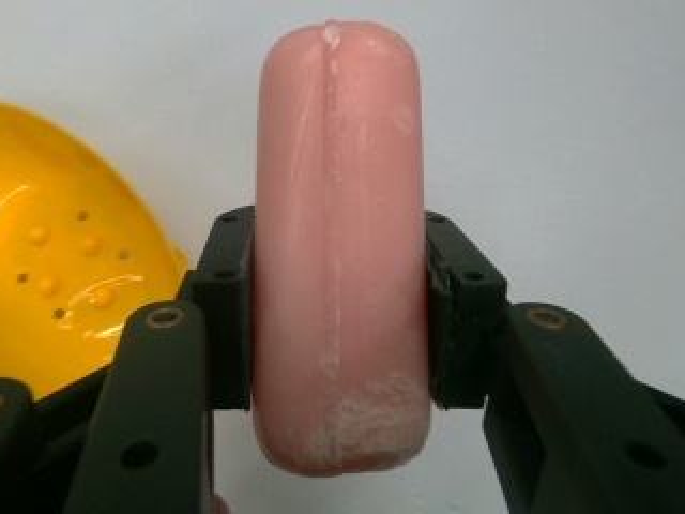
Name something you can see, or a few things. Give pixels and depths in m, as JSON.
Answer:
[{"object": "glossy yellow perforated spoon bowl", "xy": [16, 234], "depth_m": 0.165}, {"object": "pale table", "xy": [596, 129], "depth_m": 0.238}]

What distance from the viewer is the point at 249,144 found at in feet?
0.704

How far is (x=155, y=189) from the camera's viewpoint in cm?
20.3

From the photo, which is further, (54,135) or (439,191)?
(439,191)

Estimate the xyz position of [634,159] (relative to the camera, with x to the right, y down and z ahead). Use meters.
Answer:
(0.139, -0.047, 0.235)

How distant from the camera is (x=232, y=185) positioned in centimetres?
20.8

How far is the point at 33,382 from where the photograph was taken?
0.140 meters

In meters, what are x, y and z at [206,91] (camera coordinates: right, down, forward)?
(-0.066, -0.080, 0.219)

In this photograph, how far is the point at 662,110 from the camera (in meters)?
0.245

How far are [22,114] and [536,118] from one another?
222 millimetres

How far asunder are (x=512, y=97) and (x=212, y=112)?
0.147 metres

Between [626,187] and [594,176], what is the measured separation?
1.6 cm

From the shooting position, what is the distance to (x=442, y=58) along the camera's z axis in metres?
0.239

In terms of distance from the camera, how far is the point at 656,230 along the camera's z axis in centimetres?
22.7

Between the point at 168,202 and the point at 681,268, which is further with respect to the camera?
the point at 681,268

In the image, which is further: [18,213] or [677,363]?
[677,363]

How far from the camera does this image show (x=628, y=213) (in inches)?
8.96

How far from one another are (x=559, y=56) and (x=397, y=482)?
0.220 meters
